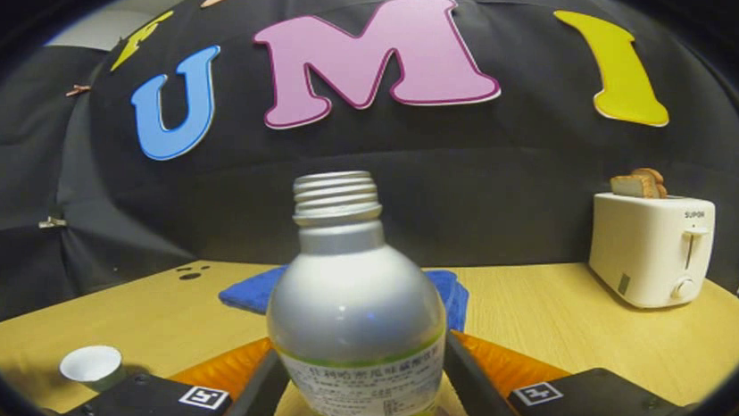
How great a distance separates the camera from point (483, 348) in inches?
4.55

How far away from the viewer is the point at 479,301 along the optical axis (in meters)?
0.332

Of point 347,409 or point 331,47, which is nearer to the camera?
point 347,409

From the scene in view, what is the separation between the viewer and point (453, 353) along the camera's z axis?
119 millimetres

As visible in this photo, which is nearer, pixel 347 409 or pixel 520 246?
pixel 347 409

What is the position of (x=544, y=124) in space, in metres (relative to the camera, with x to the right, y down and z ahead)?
(0.252, -0.144, 0.338)

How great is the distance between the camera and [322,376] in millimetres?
85

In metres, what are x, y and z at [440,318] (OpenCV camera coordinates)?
(0.028, 0.049, 0.101)

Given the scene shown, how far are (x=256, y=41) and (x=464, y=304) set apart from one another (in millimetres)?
592

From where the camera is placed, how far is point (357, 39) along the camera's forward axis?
37.0 cm

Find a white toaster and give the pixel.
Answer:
(651,250)

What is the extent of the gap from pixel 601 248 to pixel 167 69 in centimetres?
91.1

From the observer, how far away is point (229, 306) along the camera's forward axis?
0.390 m

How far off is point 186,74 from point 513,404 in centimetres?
69.1

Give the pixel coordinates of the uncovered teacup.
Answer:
[93,364]

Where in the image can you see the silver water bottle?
(358, 317)

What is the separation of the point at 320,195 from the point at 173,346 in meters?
0.351

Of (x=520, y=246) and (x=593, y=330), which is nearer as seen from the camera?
(x=593, y=330)

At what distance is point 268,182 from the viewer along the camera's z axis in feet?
1.587

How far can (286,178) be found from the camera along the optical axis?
47.4 cm
